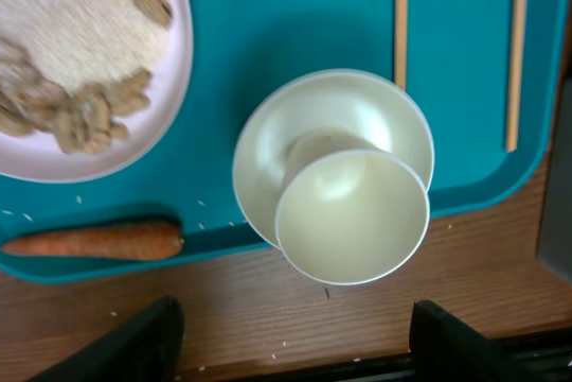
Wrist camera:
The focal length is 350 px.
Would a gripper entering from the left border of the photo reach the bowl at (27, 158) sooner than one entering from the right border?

yes

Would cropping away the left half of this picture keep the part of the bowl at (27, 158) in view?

no

